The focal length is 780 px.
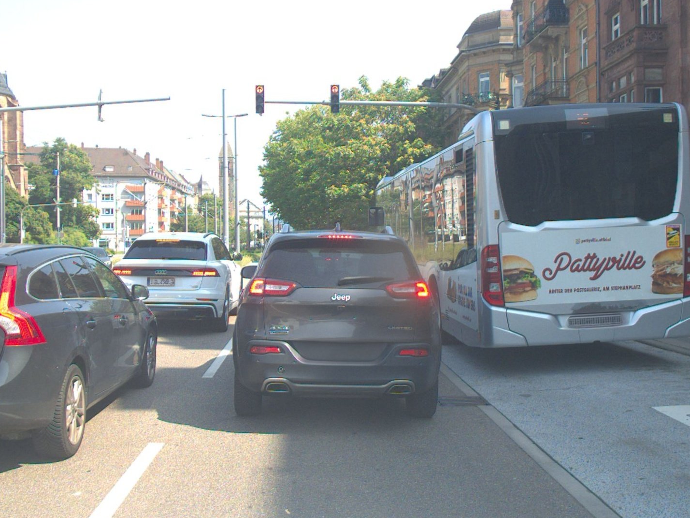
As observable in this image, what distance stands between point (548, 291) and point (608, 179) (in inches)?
54.4

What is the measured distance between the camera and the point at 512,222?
8818 mm

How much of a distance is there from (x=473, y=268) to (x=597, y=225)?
1.49 meters

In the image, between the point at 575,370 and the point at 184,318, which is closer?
the point at 575,370

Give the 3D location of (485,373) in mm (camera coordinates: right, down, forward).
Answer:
(1688, 1300, 9448)

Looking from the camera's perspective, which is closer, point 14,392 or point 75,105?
point 14,392

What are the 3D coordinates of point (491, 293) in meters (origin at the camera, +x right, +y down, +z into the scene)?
(1.67, 0.37, 8.98)

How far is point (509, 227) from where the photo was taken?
348 inches

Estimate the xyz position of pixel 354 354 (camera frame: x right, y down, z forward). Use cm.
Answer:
(8, 73, 631)

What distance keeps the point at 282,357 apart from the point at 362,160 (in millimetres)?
58719

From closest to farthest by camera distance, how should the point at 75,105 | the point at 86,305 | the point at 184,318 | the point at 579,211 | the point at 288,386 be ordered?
the point at 86,305 < the point at 288,386 < the point at 579,211 < the point at 184,318 < the point at 75,105

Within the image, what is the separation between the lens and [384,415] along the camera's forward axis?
270 inches

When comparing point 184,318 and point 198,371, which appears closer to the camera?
point 198,371

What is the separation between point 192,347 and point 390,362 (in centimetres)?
571

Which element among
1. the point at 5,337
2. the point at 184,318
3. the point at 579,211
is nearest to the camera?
the point at 5,337

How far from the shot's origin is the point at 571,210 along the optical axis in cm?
880

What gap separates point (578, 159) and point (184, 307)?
263 inches

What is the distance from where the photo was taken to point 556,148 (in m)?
8.86

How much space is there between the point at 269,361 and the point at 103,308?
1455mm

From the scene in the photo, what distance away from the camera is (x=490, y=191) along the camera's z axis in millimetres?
8832

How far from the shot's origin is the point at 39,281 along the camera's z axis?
5.21 meters

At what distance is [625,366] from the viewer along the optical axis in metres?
9.16

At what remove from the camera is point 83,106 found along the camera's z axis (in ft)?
75.4
